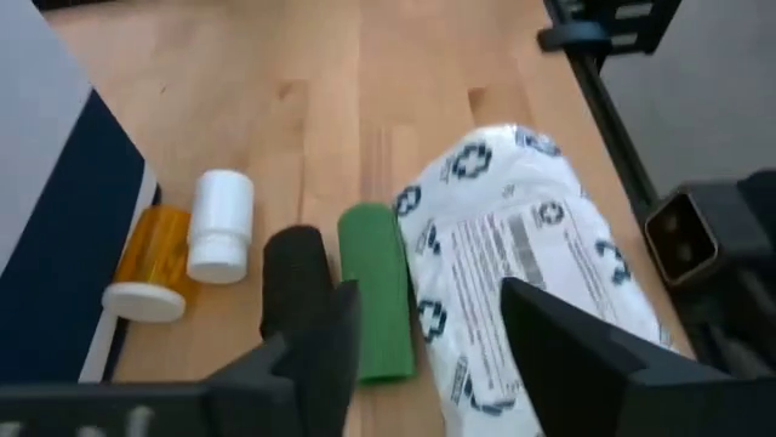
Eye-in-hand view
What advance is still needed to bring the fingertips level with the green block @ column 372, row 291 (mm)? 99 millimeters
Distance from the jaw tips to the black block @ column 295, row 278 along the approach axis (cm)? 11.0 centimeters
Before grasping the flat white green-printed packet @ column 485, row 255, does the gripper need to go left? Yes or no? no
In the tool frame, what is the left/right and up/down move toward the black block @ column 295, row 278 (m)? left by 0.067 meters, down by 0.055 meters
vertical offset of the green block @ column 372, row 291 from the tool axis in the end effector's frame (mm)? down by 57 millimeters
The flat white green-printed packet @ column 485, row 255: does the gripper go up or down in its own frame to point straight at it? down
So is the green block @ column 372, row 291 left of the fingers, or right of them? left
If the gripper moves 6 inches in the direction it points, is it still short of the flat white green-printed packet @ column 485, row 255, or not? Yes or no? no
